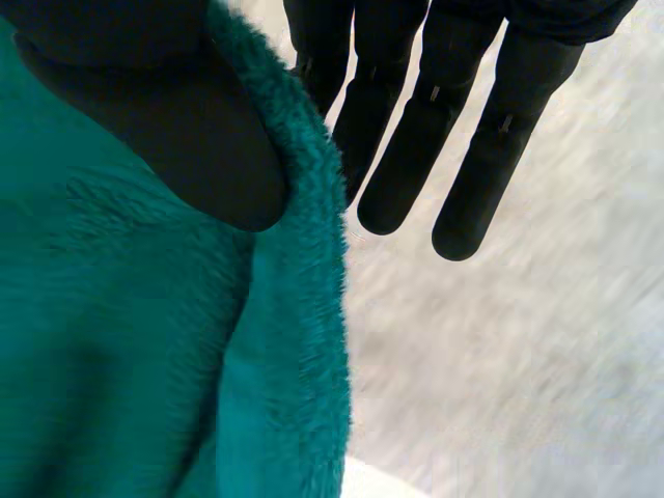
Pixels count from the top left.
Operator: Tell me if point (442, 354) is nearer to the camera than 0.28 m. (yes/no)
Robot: No
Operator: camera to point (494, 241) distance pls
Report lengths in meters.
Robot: Looks like 0.547 m.
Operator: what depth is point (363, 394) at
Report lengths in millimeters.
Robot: 561 mm from the camera.
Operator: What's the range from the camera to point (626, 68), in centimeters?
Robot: It's roughly 53.2 cm from the lens.
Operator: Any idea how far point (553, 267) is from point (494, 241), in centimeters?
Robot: Around 8.5 cm, point to point.
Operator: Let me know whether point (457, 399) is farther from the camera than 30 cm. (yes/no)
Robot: Yes
